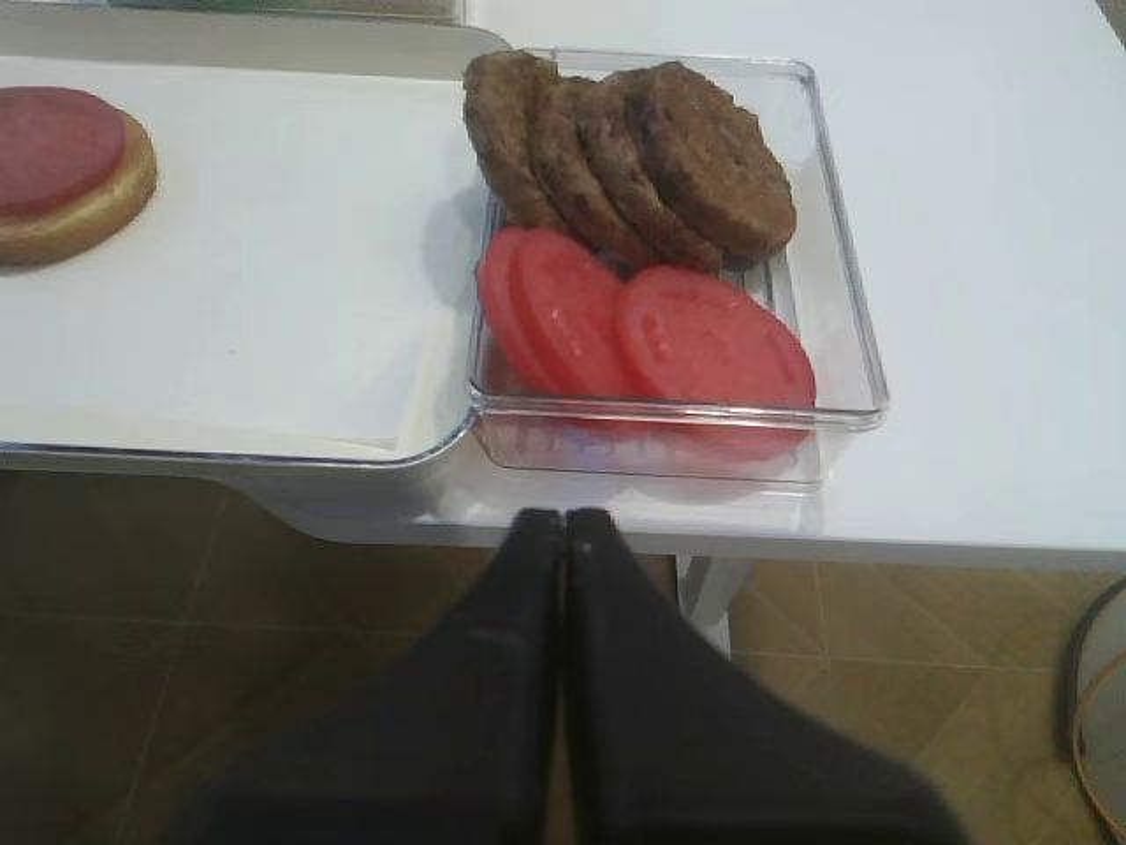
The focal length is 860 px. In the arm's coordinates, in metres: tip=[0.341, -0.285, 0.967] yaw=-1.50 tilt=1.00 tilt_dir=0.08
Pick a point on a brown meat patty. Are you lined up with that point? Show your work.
Brown meat patty: pixel (556, 154)
Going straight down, the gripper lands at: (574, 791)
Error right in the picture ≈ -0.004 m
Error up in the picture ≈ 0.206 m
Picture right, in the arm's axes = (cos(yaw), sin(yaw)) = (cos(-1.50), sin(-1.50)) = (0.071, -0.997)
Picture up, in the arm's axes = (-sin(yaw), cos(yaw)) = (0.997, 0.071)
Move = error right * picture right + error up * picture up = -0.004 * (0.071, -0.997) + 0.206 * (0.997, 0.071) = (0.205, 0.019) m
Goal = tip + move = (0.341, -0.285) + (0.205, 0.019) = (0.546, -0.266) m
Length of the move = sqrt(0.205^2 + 0.019^2) = 0.206 m
Lined up (within 0.02 m)? 0.206 >= 0.02, so no
